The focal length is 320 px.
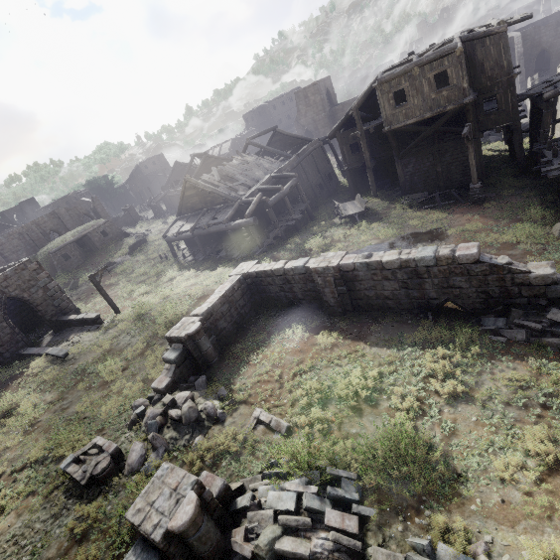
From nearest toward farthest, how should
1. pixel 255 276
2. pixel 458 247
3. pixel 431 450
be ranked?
1. pixel 431 450
2. pixel 458 247
3. pixel 255 276

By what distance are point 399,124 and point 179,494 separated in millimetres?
23030

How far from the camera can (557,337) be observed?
31.5 ft

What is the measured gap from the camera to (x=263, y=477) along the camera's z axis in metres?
8.25

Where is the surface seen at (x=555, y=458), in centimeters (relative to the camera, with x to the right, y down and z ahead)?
(563, 365, 681)

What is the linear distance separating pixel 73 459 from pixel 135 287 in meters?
18.1

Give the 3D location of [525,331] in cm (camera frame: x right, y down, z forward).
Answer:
(744, 155, 1003)

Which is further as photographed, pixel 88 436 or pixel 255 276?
pixel 255 276

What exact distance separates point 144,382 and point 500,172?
26748mm

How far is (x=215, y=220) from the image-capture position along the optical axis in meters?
25.0

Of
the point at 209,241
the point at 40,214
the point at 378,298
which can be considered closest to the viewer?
the point at 378,298

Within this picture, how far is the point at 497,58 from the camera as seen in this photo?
768 inches

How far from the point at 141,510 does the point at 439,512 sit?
6.23 m

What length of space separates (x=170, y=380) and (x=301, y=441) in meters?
6.10

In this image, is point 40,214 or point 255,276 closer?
point 255,276

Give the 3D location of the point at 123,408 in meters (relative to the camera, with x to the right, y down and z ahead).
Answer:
(-6.47, 5.29, 12.85)

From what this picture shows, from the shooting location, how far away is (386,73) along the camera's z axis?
20192 mm

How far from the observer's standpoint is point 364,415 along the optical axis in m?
9.33

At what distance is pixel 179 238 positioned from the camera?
92.7 feet

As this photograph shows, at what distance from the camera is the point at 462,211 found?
65.6ft

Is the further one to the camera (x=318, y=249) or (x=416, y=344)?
(x=318, y=249)

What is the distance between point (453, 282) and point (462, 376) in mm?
3349

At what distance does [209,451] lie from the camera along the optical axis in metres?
9.69
